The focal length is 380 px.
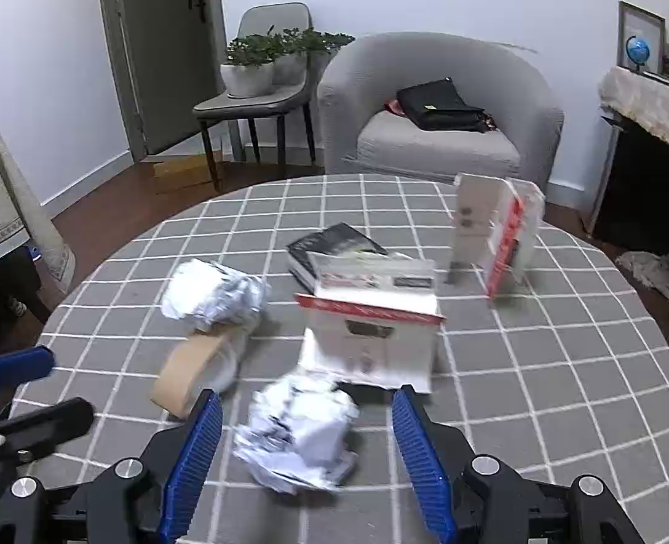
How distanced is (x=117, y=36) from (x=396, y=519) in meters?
2.653

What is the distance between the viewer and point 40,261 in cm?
131.8

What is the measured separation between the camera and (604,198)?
118.1cm

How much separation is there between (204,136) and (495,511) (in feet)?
5.234

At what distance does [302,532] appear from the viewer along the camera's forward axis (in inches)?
5.36

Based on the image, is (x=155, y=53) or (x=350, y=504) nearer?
(x=350, y=504)

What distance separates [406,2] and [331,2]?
0.324 meters

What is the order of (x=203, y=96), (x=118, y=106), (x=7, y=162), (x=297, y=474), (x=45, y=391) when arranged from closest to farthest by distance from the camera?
(x=297, y=474) < (x=45, y=391) < (x=7, y=162) < (x=118, y=106) < (x=203, y=96)

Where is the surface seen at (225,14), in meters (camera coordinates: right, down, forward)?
(-0.504, -1.279, 1.486)

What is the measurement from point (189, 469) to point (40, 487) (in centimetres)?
3.8

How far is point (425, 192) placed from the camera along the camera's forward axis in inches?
15.43

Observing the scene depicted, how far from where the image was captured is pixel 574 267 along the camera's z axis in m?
0.284

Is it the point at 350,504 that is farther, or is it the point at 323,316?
the point at 323,316

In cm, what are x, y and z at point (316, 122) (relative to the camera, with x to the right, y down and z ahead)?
(-7.4, -71.0, 169.1)

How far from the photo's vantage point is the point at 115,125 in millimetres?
2005

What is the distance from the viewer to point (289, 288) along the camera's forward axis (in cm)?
27.1

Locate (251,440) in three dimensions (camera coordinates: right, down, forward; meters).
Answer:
(-0.035, 0.072, 0.147)

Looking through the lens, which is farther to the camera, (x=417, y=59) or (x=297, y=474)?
(x=417, y=59)

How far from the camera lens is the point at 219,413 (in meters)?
0.113

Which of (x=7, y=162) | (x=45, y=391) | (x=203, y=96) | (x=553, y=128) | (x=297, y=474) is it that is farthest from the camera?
(x=203, y=96)

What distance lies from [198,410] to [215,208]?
309mm

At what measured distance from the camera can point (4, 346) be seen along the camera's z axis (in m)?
0.901

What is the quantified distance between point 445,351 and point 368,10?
1.603 metres
